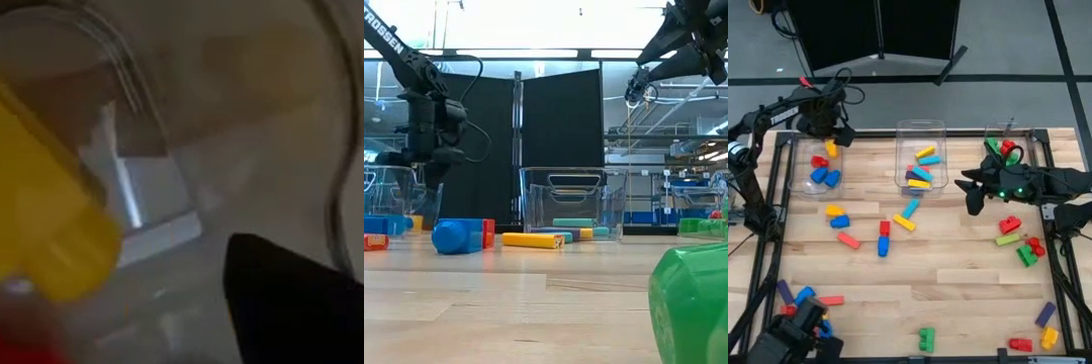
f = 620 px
Is the gap between the camera and the chunky yellow block at x=4, y=182 smaller than 7 cm? Answer yes or no.
No.
From this vantage point, how far off is the spot at x=104, y=194, in cm? Just the number.
17.6
So how far away from us is the spot at x=198, y=228 in this picture, in cm? Just the number.
18.5
Could you check which is nearer to the camera, the spot at x=338, y=83 or the spot at x=24, y=20?
spot at x=24, y=20
